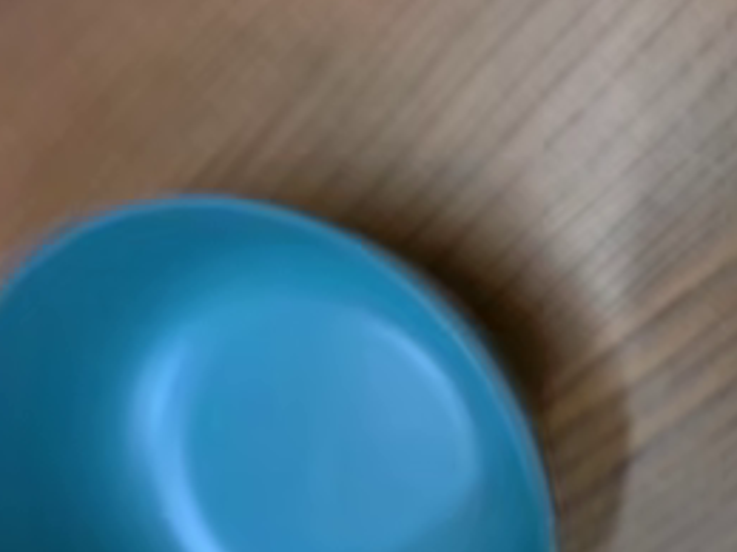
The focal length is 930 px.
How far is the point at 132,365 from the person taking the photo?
0.969 feet

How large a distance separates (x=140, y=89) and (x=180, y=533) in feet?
0.458

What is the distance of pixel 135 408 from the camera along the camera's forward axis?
0.302 m

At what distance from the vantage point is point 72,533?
0.952 ft

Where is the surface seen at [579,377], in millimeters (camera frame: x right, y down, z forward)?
(60, 29, 256)

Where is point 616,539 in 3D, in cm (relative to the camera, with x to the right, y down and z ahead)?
(7.2, 7.6, 25.8)

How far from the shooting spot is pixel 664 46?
0.235m

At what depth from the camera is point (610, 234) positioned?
24.7cm

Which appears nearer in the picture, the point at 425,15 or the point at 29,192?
the point at 425,15

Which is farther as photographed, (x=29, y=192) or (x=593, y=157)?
(x=29, y=192)

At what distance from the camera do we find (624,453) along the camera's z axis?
0.834 feet

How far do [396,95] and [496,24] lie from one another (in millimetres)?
35

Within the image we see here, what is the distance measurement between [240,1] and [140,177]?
0.206 ft

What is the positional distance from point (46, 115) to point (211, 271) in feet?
0.260

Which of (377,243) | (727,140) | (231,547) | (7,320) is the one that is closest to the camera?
(727,140)

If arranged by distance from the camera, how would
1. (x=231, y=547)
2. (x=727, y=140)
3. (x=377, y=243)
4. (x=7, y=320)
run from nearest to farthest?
(x=727, y=140)
(x=7, y=320)
(x=377, y=243)
(x=231, y=547)

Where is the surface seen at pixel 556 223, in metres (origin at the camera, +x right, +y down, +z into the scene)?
(0.053, -0.015, 0.253)

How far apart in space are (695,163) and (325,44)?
0.362ft

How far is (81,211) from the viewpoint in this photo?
1.020ft

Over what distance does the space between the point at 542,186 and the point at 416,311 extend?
50mm

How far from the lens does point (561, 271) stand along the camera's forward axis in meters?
0.254

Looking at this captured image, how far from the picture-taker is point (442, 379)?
0.888ft
